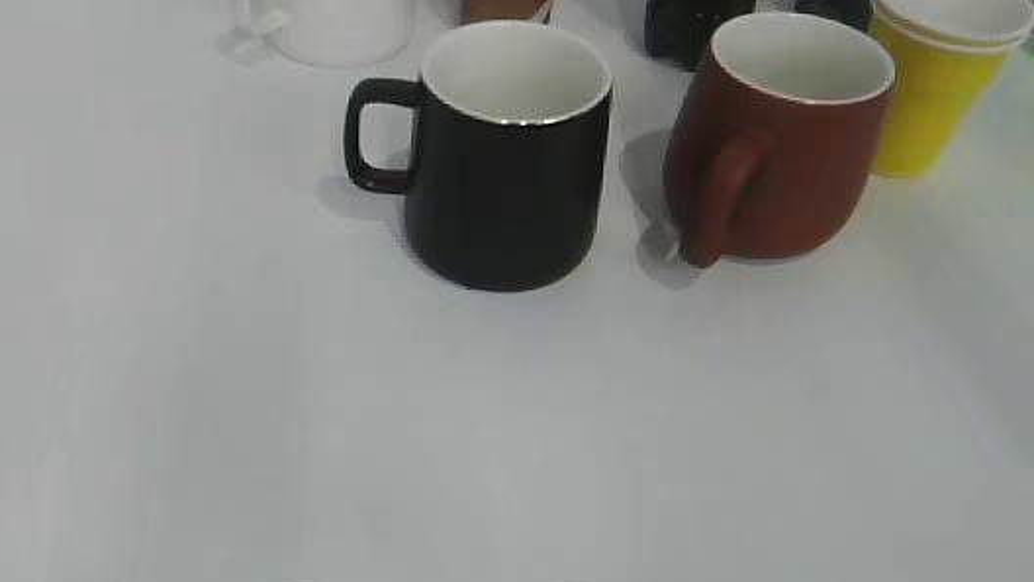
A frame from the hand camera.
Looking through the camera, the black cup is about 0.38 metres away.
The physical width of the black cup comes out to 0.12 metres.
